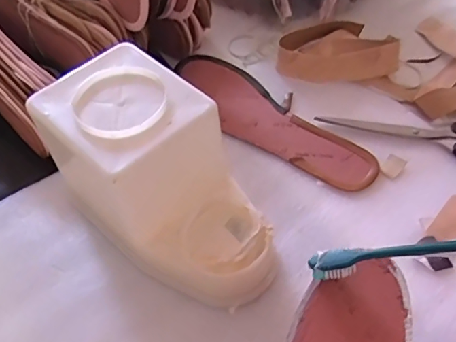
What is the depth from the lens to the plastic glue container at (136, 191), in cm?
35.4
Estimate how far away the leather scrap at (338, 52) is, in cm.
50.3
